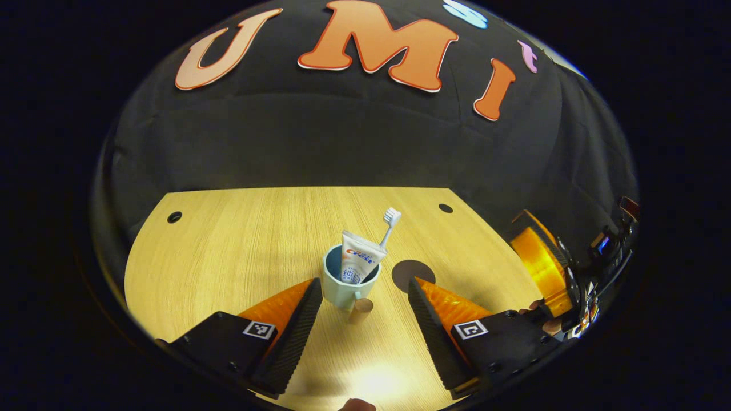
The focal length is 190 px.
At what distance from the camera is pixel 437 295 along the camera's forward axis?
0.108 metres

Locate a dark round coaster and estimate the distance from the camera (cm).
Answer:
(412, 272), 34.8 cm

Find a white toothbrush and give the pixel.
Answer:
[392,220]

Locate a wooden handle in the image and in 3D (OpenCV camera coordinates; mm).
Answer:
(360, 310), at (-5, 131, 179)

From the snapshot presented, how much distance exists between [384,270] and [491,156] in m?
0.730

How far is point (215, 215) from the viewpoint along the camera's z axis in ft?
1.220

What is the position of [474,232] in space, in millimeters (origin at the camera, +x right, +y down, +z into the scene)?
(351, 83, 503)

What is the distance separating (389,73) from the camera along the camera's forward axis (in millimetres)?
332

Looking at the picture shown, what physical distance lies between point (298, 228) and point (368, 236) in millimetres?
167

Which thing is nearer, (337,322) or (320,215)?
(337,322)

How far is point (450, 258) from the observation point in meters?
0.396

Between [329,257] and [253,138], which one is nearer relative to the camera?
[329,257]

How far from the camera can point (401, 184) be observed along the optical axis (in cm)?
64.5

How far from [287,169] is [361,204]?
0.247m

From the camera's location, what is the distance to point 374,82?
34.7cm

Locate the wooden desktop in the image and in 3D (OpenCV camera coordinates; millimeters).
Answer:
[240,245], at (-269, 89, 323)

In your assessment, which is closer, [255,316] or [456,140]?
[255,316]

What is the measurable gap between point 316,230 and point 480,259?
1.433 ft

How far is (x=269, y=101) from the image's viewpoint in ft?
1.038

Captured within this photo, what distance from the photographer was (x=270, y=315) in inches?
3.10

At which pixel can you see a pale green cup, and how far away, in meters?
(341,288), 0.208 meters

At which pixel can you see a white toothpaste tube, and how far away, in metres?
[358,264], 0.192 metres

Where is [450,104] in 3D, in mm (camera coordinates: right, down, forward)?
(259, -364, 422)
